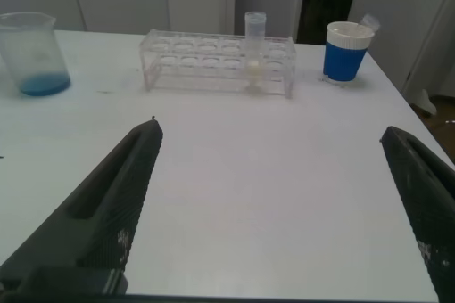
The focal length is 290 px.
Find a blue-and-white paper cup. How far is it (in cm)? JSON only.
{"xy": [350, 35], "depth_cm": 49.6}
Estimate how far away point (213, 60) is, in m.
0.46
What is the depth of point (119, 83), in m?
0.49
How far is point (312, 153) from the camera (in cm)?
37.4
